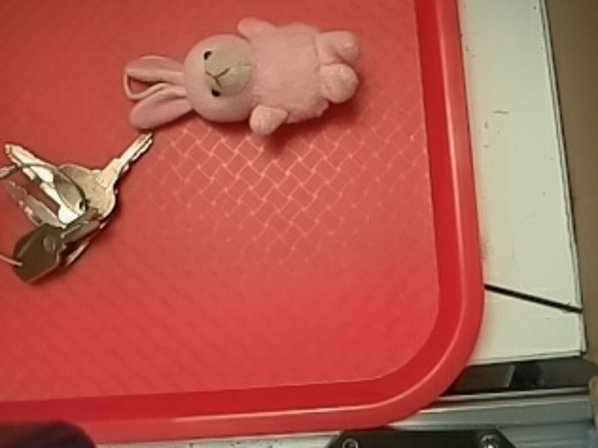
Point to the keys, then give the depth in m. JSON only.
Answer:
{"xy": [50, 203], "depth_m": 0.303}

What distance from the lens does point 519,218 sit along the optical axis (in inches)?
11.45

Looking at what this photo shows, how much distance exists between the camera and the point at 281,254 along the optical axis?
11.61 inches

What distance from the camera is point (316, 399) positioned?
0.908 feet

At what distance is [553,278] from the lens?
11.24 inches

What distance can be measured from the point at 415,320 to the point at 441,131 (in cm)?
8.9

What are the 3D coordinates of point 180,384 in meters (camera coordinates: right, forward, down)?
(-0.055, 0.291, 0.075)

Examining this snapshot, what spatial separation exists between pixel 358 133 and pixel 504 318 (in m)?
0.11

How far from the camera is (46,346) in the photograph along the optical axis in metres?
0.30

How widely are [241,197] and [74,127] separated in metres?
0.09

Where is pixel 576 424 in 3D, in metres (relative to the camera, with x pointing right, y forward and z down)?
(0.127, 0.275, 0.092)

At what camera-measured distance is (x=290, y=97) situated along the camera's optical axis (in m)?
0.28

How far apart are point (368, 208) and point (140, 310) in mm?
117

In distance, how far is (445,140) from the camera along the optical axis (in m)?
0.29

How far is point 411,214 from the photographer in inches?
11.55
